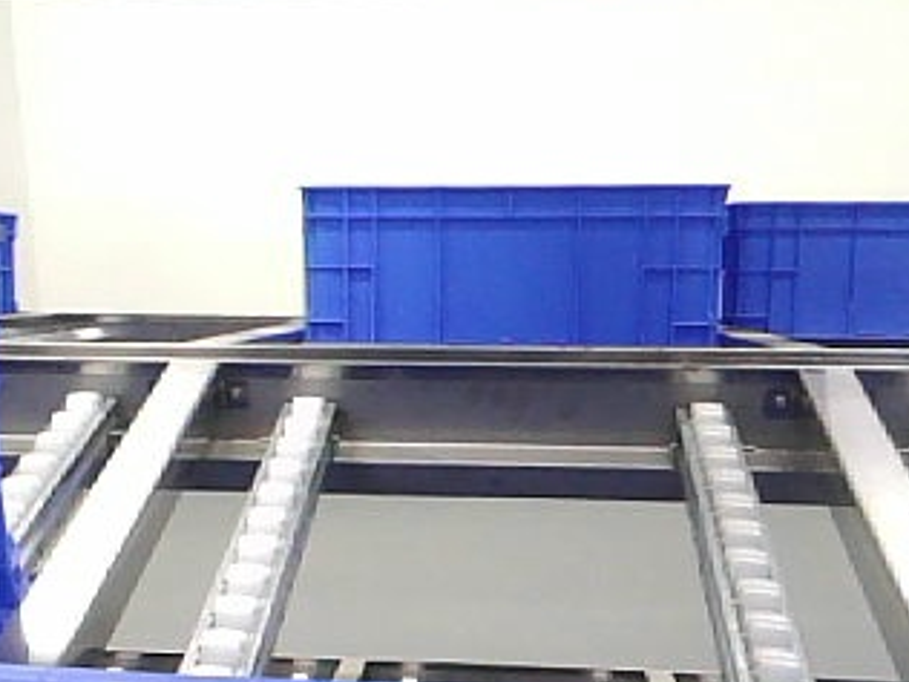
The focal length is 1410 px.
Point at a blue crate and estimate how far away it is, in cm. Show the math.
Position in the image: (444, 266)
Endpoints: (306, 266), (717, 266)
Size in the image = 717 − 306 = 411 px
True size ≈ 41.9 cm
Distance from the camera = focal length × true size / size in the image = 1410 × 41.9 / 411 = 143.7 cm
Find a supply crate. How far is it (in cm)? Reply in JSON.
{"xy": [821, 271], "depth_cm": 174.7}
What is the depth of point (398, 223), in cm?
145.4
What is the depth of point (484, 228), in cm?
144.7
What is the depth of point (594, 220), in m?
1.435
